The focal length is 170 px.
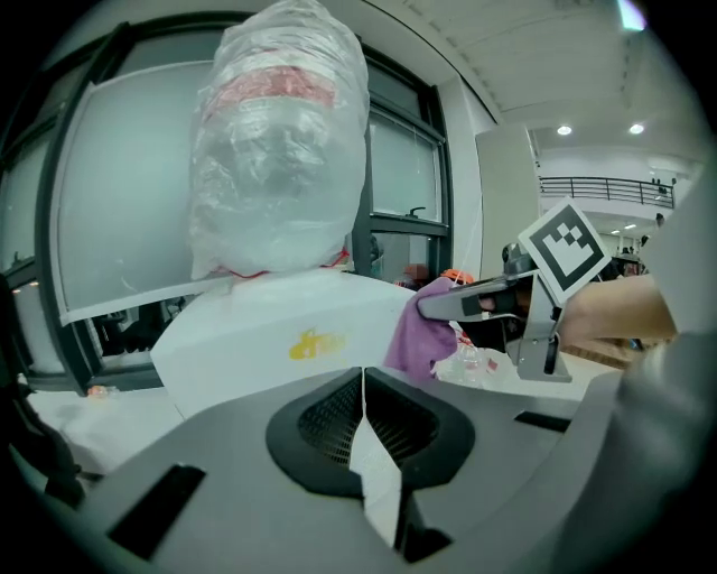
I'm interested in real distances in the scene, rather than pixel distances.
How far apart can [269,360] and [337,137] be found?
24.6 centimetres

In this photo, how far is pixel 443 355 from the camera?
0.183 meters

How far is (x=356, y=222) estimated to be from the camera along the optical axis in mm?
828

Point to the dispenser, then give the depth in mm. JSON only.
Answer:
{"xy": [287, 336], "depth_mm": 133}

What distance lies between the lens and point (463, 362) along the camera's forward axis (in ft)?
2.364

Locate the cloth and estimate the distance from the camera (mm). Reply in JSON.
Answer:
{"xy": [416, 334], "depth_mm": 198}

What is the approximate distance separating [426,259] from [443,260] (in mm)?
159

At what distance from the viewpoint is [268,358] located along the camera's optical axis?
0.125 metres

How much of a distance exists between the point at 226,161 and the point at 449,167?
1.607m

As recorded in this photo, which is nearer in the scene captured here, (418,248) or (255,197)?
(255,197)

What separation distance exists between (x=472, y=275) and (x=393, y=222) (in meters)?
0.776

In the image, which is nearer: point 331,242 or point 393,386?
point 393,386

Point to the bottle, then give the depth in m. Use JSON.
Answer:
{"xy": [280, 146], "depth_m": 0.125}

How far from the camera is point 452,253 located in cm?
129.9

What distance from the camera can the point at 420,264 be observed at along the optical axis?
1.512 m

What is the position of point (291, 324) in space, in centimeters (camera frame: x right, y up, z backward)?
(-5.7, -3.2, -13.4)

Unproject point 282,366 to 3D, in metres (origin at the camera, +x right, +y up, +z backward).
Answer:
(-0.068, -0.071, -0.133)

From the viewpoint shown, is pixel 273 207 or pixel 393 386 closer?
pixel 393 386

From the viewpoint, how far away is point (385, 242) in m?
1.461

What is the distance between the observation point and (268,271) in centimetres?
20.1
